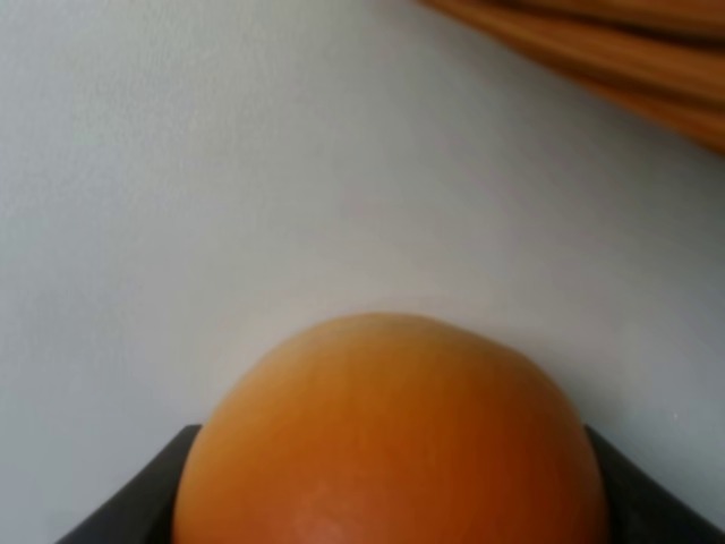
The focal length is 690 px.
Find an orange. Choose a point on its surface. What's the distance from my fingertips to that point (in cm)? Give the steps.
Where the fingertips would meet: at (379, 445), depth ~ 12.0 cm
Orange: at (381, 430), depth ~ 8.7 cm
Forward = object depth - fingertip depth = 8.7 - 12.0 = -3.3 cm
Right of the fingertips ~ 0.0 cm
Down from the fingertips ~ -1.0 cm
Distance = sqrt(forward**2 + right**2 + down**2) = sqrt((-3.3)**2 + 0.0**2 + (-1.0)**2) = 3.4 cm
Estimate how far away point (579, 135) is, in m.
0.114
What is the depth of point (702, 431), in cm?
12.8
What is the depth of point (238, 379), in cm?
12.1
